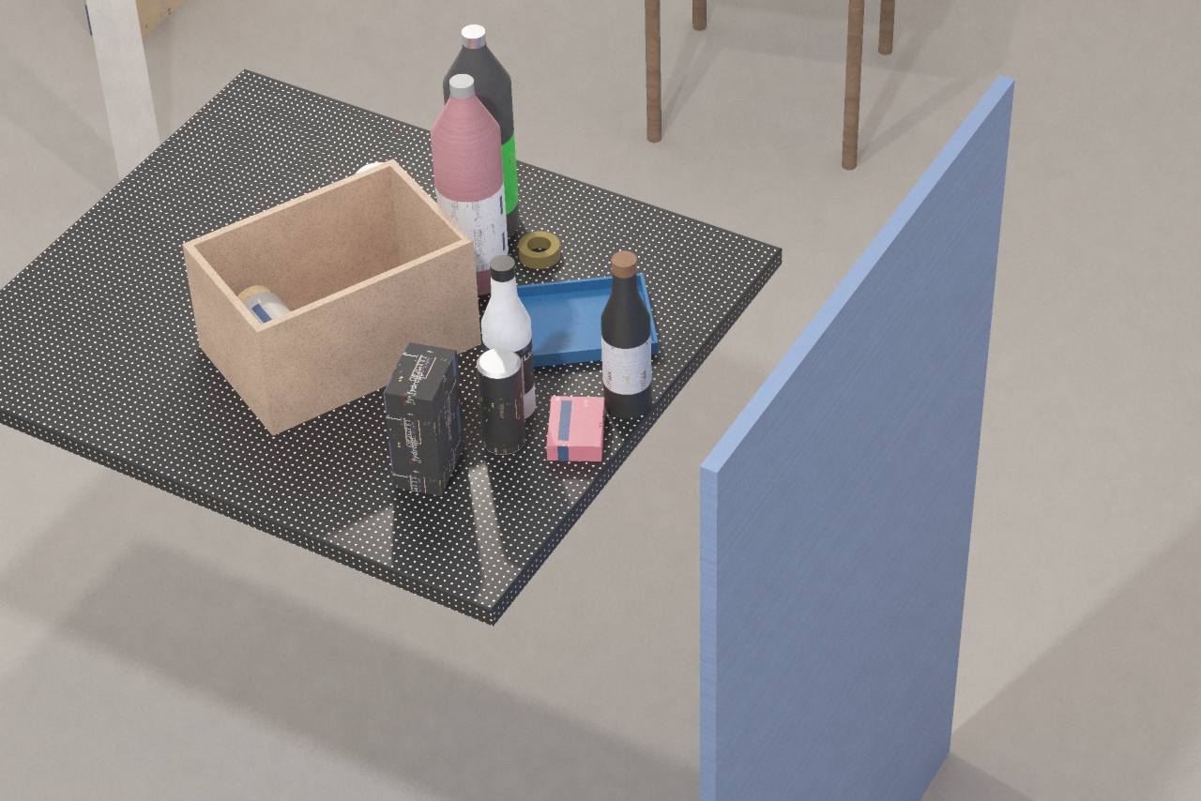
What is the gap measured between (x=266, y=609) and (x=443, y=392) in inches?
48.63

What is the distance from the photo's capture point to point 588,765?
403.9cm

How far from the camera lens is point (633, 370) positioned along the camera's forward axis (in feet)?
10.709

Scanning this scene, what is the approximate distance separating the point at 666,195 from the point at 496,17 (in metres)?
0.681

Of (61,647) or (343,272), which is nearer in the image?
(343,272)

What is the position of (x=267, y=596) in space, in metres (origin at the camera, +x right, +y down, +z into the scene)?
(-0.534, 0.314, 4.312)

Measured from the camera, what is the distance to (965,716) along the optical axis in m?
4.091

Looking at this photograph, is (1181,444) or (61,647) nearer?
(61,647)

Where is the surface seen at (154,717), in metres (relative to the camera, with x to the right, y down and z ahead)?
(-0.686, 0.488, 4.130)

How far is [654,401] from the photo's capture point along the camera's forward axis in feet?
10.952

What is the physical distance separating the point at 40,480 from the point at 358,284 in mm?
1449

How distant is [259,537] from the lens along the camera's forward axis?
4.408m

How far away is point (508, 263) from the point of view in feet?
10.440

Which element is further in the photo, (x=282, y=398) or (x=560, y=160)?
(x=560, y=160)

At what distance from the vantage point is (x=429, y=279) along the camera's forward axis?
3.306 m

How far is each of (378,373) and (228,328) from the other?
19.6 centimetres

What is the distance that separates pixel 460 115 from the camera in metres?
3.325

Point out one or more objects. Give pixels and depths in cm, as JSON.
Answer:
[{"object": "bottle", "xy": [471, 173], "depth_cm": 336.0}, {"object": "can", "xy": [501, 400], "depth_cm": 320.9}]
